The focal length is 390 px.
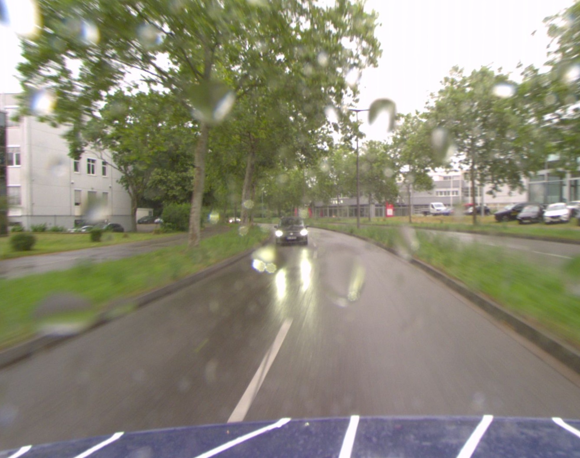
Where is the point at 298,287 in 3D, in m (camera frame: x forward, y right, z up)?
(9.19, 0.29, -1.35)

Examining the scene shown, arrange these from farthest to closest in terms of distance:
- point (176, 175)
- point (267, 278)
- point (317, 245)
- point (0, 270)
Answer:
1. point (176, 175)
2. point (317, 245)
3. point (0, 270)
4. point (267, 278)

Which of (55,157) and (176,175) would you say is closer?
(55,157)

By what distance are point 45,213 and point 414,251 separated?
4373 cm

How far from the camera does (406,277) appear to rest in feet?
32.2

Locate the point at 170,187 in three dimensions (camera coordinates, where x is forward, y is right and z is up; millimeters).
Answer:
(54394, -14682, 5414)

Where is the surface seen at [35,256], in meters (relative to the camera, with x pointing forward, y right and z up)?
(17.79, -9.82, -1.06)

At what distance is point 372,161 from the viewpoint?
57.6 metres

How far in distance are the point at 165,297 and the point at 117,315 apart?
1819 millimetres

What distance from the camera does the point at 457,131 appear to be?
25.3m

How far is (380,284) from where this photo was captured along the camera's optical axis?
9094 millimetres

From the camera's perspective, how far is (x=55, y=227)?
39.5 m

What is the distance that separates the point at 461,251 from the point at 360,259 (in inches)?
188

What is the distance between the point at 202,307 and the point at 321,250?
1139 centimetres

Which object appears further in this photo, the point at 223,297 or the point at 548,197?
the point at 548,197

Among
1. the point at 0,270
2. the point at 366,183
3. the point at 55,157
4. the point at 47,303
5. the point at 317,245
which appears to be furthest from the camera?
the point at 366,183

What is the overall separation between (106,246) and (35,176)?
90.1 feet

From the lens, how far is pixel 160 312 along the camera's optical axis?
8084mm

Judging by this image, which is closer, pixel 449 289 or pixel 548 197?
pixel 449 289

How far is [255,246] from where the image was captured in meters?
21.4

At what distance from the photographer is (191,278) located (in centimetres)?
1129

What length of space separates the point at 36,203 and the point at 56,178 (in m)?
3.63

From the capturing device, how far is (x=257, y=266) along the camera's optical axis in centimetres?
1417
